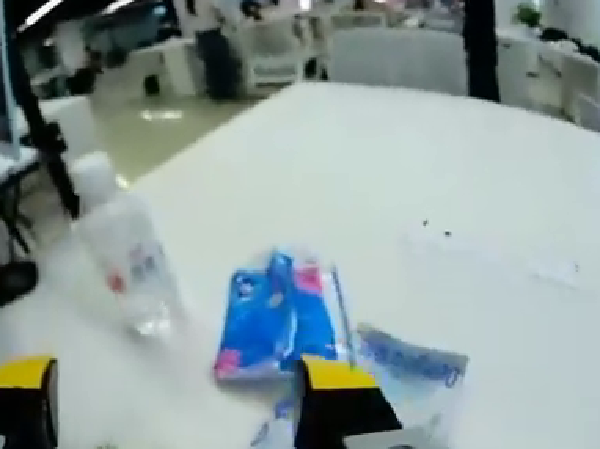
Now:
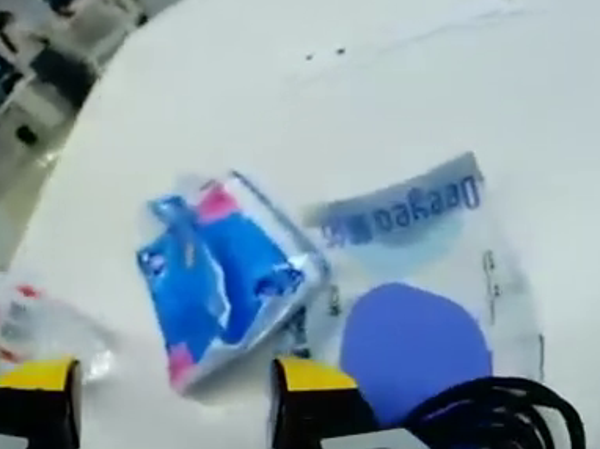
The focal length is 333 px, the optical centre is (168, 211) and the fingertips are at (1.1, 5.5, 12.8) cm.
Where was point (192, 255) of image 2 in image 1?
[279, 301]
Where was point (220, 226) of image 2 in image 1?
[306, 297]
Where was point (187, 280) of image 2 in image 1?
[265, 314]
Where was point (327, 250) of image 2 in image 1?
[358, 353]
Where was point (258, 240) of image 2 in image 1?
[324, 322]
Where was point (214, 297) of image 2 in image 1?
[284, 338]
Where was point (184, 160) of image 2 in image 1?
[292, 228]
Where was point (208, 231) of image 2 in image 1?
[297, 294]
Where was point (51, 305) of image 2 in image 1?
[166, 272]
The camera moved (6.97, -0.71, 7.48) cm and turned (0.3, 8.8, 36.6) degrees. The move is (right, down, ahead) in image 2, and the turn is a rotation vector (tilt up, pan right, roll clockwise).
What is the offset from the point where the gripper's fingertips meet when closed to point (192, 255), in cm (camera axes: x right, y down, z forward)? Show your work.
Match in image 1: (279, 301)
Lens distortion: too large to triangulate
Depth: about 21.2 cm
Right of the camera = (x - centre x) * depth / focal length = (192 - 168) * 21.2 / 333 = 1.5 cm
Down from the camera = (y - centre y) * depth / focal length = (255 - 211) * 21.2 / 333 = 2.8 cm
Offset = (right, down, depth) - fingertips = (1.5, 2.8, 21.2) - (1.1, 5.5, 12.8) = (0.4, -2.7, 8.4) cm
Between the fingers? no
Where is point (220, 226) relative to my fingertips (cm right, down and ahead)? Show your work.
Match in image 1: (306, 297)
Lens distortion: too large to triangulate
Depth: about 21.0 cm
Right of the camera = (x - centre x) * depth / focal length = (220 - 168) * 21.0 / 333 = 3.3 cm
Down from the camera = (y - centre y) * depth / focal length = (226 - 211) * 21.0 / 333 = 0.9 cm
Offset = (right, down, depth) - fingertips = (3.3, 0.9, 21.0) - (1.1, 5.5, 12.8) = (2.2, -4.6, 8.2) cm
Between the fingers? no
